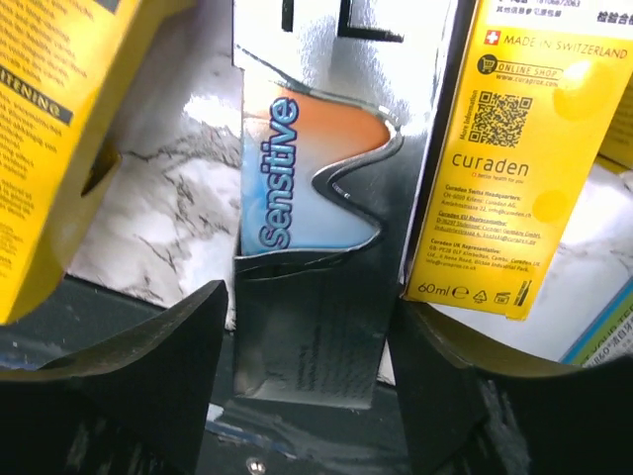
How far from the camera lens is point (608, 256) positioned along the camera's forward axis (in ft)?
0.459

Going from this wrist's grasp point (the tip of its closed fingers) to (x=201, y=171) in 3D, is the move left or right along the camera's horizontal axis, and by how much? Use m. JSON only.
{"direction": "left", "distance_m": 0.036}

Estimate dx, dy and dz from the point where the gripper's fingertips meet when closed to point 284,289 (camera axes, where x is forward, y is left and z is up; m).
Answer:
(-0.034, 0.004, 0.005)

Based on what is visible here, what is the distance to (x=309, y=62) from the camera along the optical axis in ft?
0.277

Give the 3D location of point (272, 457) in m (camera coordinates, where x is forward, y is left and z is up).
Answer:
(0.203, 0.025, -0.115)

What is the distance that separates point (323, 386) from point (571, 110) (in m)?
0.105

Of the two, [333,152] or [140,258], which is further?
[140,258]

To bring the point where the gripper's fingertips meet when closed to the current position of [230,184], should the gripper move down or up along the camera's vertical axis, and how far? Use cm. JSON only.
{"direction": "up", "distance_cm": 4.0}

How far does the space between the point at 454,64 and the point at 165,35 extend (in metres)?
0.089

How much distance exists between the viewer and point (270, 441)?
0.199 m

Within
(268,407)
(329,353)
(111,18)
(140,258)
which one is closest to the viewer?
(111,18)

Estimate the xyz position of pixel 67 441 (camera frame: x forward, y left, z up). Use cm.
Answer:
(6.0, 3.9, -3.1)

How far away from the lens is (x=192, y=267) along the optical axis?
0.518ft

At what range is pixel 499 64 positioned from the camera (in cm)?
8.6

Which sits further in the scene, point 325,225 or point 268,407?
point 268,407

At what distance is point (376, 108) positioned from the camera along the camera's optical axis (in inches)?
3.47

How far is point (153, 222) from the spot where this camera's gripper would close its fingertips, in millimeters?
64

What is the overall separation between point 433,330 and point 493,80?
60mm

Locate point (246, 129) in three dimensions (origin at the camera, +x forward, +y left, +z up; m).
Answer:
(0.095, 0.018, 0.027)

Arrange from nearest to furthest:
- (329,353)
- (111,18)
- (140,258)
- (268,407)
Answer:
(111,18) → (329,353) → (140,258) → (268,407)

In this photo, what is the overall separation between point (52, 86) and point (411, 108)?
0.283ft

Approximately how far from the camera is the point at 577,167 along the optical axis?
0.095 m

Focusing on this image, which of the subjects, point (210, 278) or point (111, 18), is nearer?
point (111, 18)

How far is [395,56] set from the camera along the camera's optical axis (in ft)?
0.271

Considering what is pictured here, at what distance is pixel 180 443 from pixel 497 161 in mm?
109

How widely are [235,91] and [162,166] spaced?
39 millimetres

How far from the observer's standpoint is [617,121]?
0.104 m
